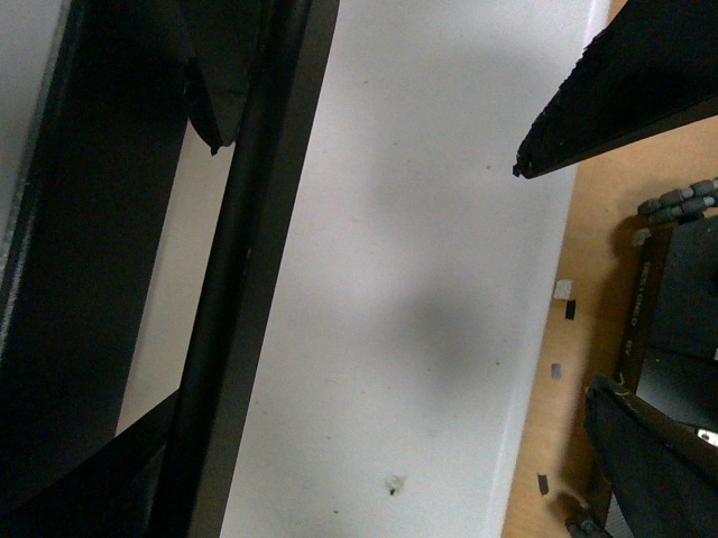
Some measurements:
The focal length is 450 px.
fingertip-to-drawer seen at <426, 336> distance (centimetres): 13
